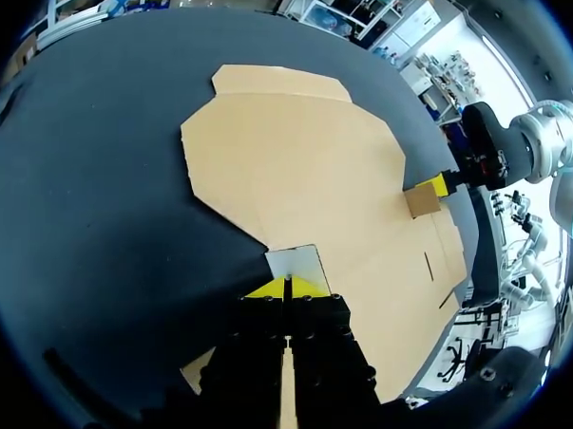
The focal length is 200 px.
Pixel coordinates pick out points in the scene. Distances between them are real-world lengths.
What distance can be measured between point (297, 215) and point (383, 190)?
0.12 meters

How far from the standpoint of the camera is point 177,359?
83 millimetres

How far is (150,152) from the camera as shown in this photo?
0.11 m

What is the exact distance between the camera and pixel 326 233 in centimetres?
15.0

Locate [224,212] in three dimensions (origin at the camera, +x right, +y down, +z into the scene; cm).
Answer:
(-3.8, -0.1, 12.0)

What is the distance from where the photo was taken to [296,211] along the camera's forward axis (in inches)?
5.68

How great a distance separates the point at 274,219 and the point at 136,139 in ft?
0.39

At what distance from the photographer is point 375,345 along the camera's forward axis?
14.0 centimetres

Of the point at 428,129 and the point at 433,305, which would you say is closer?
the point at 433,305

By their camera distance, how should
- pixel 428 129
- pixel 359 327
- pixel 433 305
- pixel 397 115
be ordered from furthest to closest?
1. pixel 428 129
2. pixel 397 115
3. pixel 433 305
4. pixel 359 327

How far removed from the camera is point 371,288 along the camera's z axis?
0.508 ft

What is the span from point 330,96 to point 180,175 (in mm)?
199

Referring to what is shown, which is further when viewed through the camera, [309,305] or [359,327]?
[359,327]

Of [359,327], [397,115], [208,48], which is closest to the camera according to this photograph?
[359,327]

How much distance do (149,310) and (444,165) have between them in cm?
55.9

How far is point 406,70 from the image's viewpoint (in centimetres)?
238.7

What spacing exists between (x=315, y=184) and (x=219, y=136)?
0.09 m

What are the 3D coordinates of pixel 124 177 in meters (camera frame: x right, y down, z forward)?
(-0.107, -0.022, 0.098)

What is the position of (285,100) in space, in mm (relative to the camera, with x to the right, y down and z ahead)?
(-1, -114, 177)

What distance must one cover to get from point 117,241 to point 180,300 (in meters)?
0.05

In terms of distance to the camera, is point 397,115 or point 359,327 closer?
point 359,327

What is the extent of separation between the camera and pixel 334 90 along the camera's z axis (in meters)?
0.22

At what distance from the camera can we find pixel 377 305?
153 mm
